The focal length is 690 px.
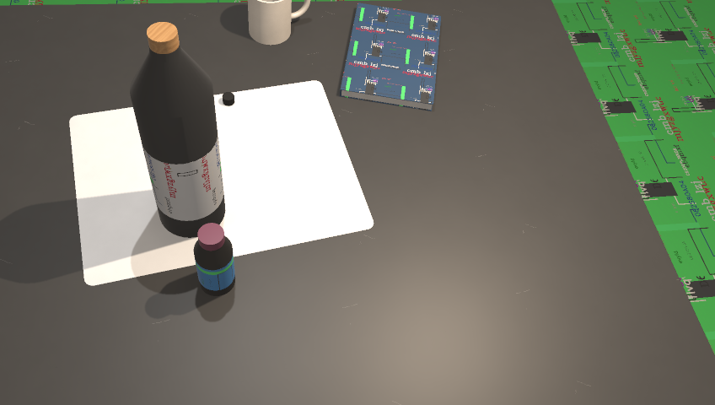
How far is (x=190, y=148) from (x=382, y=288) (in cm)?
30.5

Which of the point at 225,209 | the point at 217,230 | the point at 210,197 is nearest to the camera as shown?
the point at 217,230

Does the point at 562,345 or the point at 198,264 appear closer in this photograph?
the point at 198,264

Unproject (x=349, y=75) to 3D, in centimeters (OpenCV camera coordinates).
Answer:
(-1.3, -20.1, 110.1)

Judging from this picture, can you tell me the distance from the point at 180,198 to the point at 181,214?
35 millimetres

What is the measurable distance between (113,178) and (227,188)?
0.515ft

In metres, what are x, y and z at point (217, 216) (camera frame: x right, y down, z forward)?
(-0.184, 0.018, 0.916)

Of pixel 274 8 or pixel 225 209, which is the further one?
pixel 274 8

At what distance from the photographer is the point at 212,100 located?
0.762 meters

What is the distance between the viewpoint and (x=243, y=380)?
31.95 inches

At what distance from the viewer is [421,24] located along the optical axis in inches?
46.81

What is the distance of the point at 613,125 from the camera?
2050 millimetres

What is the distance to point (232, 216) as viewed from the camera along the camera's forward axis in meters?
0.943

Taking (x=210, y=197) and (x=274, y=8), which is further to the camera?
(x=274, y=8)

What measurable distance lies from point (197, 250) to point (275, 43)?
467mm

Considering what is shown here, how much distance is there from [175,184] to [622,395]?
59.7cm

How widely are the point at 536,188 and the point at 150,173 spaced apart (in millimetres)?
547

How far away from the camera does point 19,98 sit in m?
1.030

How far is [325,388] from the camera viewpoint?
815mm

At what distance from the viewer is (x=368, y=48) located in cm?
114.2

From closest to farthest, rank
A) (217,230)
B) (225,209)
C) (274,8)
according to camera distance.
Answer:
(217,230) → (225,209) → (274,8)

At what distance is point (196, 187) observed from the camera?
2.741ft

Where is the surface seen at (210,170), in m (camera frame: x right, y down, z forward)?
(-0.176, -0.038, 0.832)
